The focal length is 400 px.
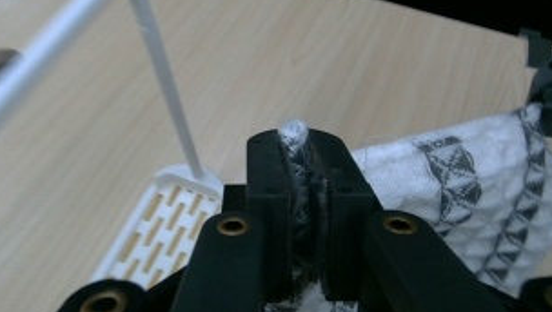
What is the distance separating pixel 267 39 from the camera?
391 millimetres

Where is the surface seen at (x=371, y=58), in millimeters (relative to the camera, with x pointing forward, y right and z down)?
(379, 91, -94)

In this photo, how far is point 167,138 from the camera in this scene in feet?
1.068

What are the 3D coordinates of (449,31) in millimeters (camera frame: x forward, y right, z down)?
(400, 176, -127)

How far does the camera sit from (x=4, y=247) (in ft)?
0.901

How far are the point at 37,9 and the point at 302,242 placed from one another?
455 millimetres

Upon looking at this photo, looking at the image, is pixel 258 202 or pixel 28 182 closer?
pixel 258 202

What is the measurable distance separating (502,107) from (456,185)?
0.984ft

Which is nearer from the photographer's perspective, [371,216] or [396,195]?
[371,216]

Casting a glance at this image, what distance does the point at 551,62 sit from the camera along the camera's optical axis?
128 mm

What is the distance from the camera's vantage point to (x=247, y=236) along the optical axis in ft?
0.219

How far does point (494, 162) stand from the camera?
3.95 inches

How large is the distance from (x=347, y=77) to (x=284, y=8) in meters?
0.114

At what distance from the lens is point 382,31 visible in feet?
1.310

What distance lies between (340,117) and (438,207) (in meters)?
0.249

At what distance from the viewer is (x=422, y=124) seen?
340 mm

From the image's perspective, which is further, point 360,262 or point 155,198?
point 155,198

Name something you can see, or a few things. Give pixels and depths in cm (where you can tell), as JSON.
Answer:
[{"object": "bent rail", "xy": [102, 2]}, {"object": "cloth", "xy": [454, 180], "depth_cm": 9.7}]
